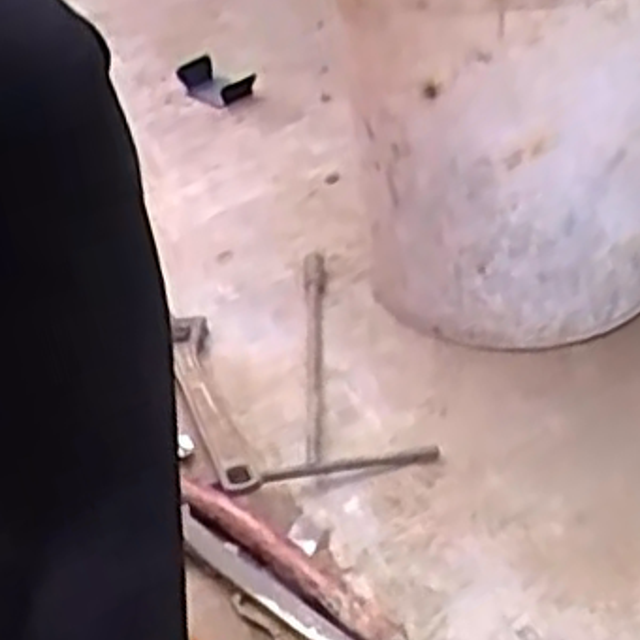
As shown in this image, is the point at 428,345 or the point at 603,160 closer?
the point at 603,160

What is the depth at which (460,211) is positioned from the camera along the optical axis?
0.893 meters

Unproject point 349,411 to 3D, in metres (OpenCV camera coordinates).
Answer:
(0.025, 0.079, 0.945)

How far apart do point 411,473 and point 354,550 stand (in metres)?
0.077

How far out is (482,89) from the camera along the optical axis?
83.6 centimetres

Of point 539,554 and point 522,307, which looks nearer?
point 539,554

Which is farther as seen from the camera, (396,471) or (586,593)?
(396,471)

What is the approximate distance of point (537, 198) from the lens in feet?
2.874

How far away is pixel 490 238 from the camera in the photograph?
2.965ft

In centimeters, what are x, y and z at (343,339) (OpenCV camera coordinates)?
(2.2, 1.9, 102.4)

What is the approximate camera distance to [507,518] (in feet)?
2.636

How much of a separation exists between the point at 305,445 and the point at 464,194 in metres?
0.243

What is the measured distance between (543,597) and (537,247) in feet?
0.985

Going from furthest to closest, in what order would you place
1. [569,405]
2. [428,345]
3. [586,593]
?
[428,345]
[569,405]
[586,593]

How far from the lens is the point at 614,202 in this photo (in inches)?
34.92

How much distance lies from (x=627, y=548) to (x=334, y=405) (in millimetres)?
292

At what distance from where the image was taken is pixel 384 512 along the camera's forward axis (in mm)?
838

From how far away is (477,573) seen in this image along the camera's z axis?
0.765 m

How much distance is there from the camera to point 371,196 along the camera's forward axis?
96.7cm

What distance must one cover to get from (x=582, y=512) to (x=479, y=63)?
13.35 inches

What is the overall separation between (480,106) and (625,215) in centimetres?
16.0

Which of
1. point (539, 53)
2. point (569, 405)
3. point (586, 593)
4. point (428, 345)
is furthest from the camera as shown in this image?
point (428, 345)

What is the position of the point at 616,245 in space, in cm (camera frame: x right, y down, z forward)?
(24.5, -6.1, 91.6)
